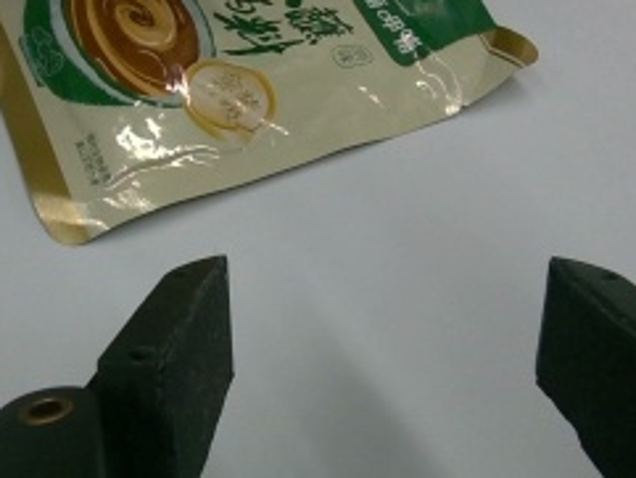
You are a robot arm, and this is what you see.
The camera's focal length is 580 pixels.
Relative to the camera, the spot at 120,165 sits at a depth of 165 millimetres.
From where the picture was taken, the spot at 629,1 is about 274 millimetres away.
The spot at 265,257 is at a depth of 164 millimetres.
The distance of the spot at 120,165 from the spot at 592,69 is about 193 millimetres.
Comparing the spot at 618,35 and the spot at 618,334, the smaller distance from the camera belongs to the spot at 618,334.
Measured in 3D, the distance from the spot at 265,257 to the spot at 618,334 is 104 millimetres.
